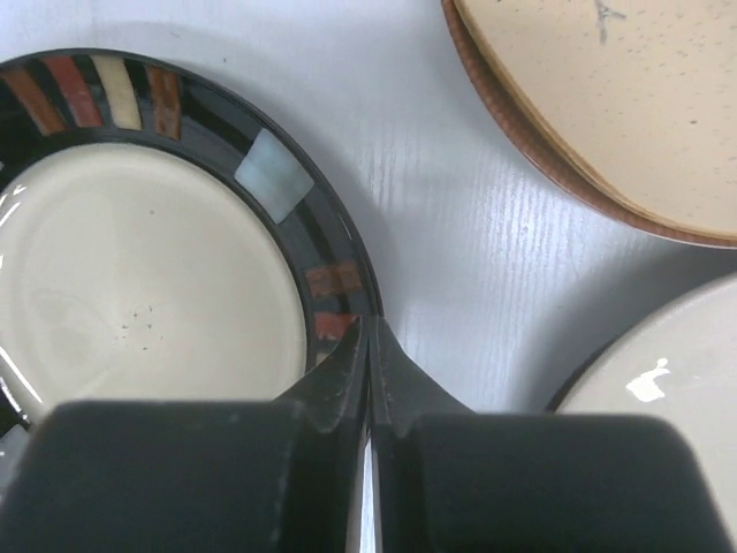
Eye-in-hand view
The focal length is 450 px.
* **the point at (362,177) depth from viewpoint:** 7 inches
* **est. distance the point at (577,274) to the brown-edged cream plate at (622,104):** 3 inches
* **nearest to cam (the brown-edged cream plate at (622,104)|the point at (408,119)):** the brown-edged cream plate at (622,104)
* **the point at (408,119) ↔ the point at (362,177) distance:** 1 inch
